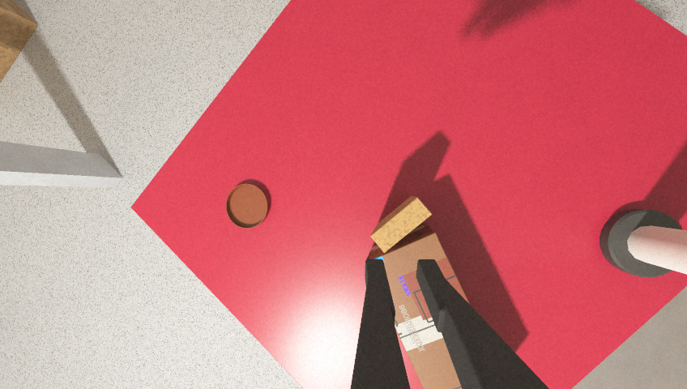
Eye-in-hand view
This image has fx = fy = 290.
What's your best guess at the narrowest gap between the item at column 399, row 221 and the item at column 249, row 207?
182 mm
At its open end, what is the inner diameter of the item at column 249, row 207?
73 mm
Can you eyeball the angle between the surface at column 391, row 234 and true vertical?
90°
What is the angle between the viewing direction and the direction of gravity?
10°
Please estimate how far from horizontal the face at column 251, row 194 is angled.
0°
